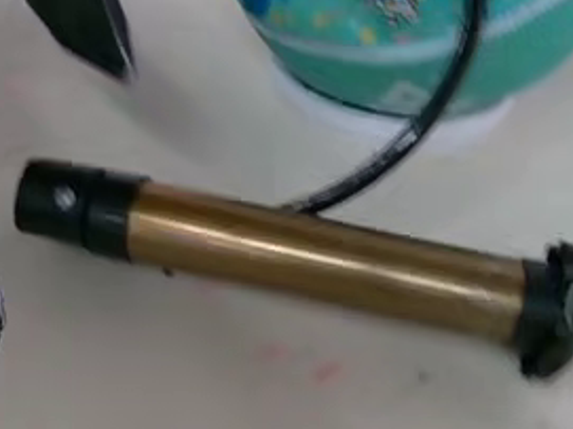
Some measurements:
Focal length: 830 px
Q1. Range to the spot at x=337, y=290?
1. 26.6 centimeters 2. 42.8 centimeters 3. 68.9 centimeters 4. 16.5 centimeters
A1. 1

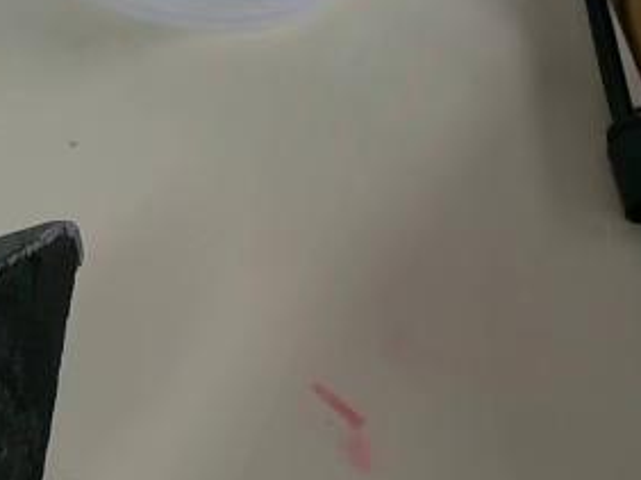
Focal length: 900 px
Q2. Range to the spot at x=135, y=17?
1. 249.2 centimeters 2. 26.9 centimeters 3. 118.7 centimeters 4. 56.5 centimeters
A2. 2

